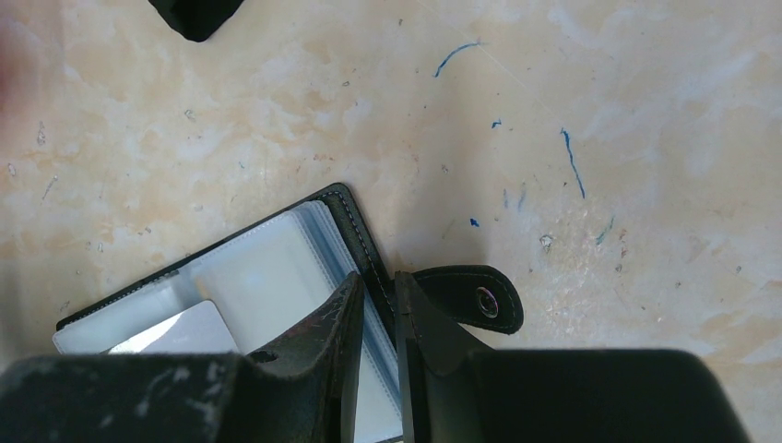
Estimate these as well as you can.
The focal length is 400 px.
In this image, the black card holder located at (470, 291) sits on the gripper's right.
